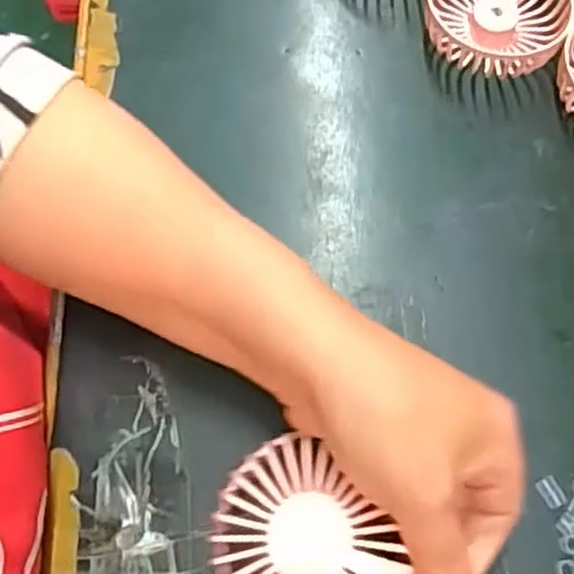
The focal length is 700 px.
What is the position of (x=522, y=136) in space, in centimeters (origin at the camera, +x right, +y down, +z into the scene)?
(13.9, -8.9, 39.9)

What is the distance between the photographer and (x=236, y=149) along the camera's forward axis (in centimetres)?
40.6

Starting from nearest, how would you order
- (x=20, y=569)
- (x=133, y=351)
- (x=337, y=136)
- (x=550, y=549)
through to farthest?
1. (x=20, y=569)
2. (x=550, y=549)
3. (x=133, y=351)
4. (x=337, y=136)

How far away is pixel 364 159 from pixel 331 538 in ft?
0.687

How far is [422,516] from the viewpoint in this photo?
263 millimetres

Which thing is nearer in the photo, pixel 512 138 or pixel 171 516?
pixel 171 516

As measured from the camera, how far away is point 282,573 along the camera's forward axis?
0.286 meters

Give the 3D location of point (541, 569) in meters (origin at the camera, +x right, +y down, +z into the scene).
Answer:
(0.118, 0.130, 0.325)

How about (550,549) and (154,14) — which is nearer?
(550,549)

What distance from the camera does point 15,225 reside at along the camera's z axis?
0.300 meters

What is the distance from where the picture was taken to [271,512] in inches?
11.53

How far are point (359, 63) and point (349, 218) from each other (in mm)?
108

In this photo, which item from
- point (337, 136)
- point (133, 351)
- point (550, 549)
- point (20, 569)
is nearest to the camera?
point (20, 569)

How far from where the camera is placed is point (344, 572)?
11.06 inches

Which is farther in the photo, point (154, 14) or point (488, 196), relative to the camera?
point (154, 14)

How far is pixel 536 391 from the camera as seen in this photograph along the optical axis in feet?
1.145

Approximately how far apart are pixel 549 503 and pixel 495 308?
0.098m

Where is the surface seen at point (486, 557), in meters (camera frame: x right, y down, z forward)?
(0.086, 0.115, 0.301)

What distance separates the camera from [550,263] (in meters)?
0.369

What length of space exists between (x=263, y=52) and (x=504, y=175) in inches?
6.47

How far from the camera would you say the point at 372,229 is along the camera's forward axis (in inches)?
15.11

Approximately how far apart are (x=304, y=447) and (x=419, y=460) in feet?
0.186

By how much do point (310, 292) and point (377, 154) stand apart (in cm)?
15.1
